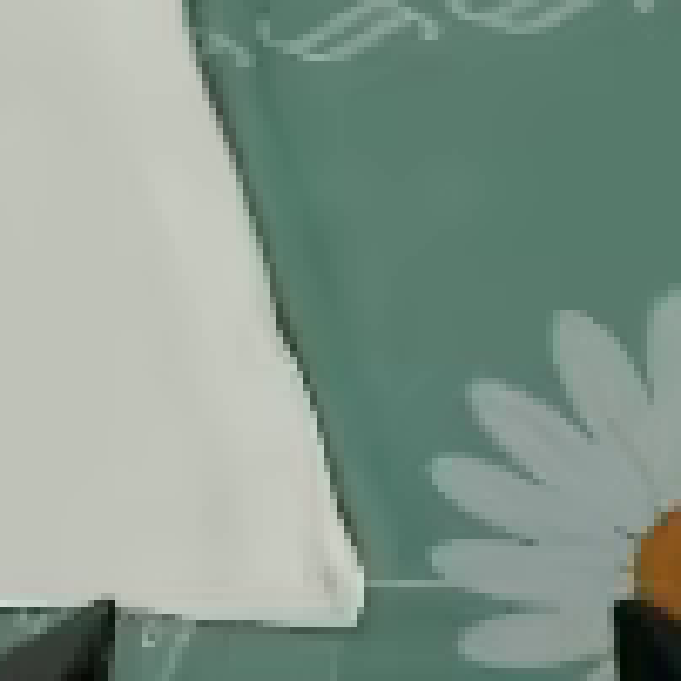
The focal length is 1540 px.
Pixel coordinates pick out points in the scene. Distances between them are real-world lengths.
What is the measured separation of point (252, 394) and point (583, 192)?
8.3cm

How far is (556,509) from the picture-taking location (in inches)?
11.81

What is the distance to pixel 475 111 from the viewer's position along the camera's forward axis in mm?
266

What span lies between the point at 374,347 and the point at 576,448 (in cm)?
4.3

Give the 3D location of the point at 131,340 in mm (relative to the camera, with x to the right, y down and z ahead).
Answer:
(-43, 0, 316)

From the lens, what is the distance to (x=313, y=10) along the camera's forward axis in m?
0.268

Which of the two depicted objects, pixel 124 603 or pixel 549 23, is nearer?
pixel 549 23

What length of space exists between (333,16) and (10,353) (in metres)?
0.110

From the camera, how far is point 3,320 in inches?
12.84

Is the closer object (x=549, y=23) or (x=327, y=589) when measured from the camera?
(x=549, y=23)

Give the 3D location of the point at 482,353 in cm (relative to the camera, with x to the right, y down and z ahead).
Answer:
(2.7, 0.3, 28.9)

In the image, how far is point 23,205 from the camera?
31.0 centimetres

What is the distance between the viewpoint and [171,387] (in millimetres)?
318

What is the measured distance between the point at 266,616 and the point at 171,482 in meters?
0.037

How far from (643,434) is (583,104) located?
0.211ft

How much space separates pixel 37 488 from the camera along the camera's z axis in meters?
0.346

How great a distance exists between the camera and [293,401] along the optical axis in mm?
308

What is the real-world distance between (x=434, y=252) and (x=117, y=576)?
11.9 centimetres

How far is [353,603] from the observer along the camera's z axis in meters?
0.329

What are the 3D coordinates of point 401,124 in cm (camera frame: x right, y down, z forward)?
(1.1, -3.8, 27.3)
